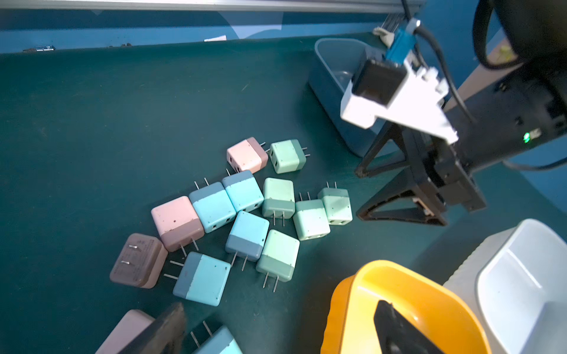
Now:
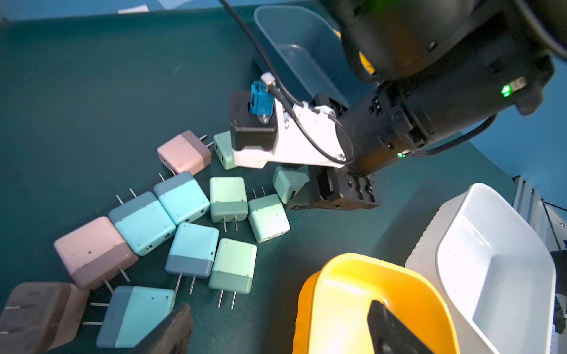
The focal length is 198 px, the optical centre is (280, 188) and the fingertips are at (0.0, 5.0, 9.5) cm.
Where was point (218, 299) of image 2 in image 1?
[263, 281]
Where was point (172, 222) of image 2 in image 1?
[234, 209]
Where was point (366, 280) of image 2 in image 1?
[399, 294]
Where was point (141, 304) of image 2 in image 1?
[206, 269]
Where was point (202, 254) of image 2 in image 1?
[255, 239]
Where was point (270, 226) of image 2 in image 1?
[312, 226]
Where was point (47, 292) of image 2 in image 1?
[149, 243]
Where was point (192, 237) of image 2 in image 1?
[248, 224]
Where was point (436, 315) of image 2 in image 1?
[472, 341]
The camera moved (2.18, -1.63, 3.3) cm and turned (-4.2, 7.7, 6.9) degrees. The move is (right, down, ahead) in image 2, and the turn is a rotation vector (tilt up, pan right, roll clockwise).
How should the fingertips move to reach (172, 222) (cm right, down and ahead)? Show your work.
Match in image 1: (234, 209)
Lens distortion: small
Without the rotation = (234, 209) rotated by (4.2, -7.7, -6.9) degrees = (207, 202)
Shift in x = 207 - 172 = 35 px
Pixels from centre = 207 - 280 = -73 px
Depth = (focal length * move right - pixels from centre * move ahead) / shift = (198 * 2.18 - (-73) * 3.3) / 35 = (431.64 - (-240.9)) / 35 = 672.54 / 35 = 19.2 cm
Right of the camera ≈ -10.4 cm
Down from the camera ≈ 3.0 cm
Offset = (right, down, depth) - fingertips = (-10.4, 3.0, 19.2) - (0.0, 5.0, 9.5) = (-10.4, -2.0, 9.7) cm
Between the fingers? no
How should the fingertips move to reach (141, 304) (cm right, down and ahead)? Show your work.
Match in image 1: (206, 269)
Lens distortion: small
Without the rotation = (206, 269) rotated by (4.2, -7.7, -6.9) degrees = (187, 267)
Shift in x = 187 - 141 = 46 px
Pixels from centre = 187 - 280 = -93 px
Depth = (focal length * move right - pixels from centre * move ahead) / shift = (198 * 2.18 - (-93) * 3.3) / 46 = (431.64 - (-306.9)) / 46 = 738.54 / 46 = 16.1 cm
Right of the camera ≈ -11.3 cm
Down from the camera ≈ 8.8 cm
Offset = (right, down, depth) - fingertips = (-11.3, 8.8, 16.1) - (0.0, 5.0, 9.5) = (-11.3, 3.8, 6.6) cm
Between the fingers? no
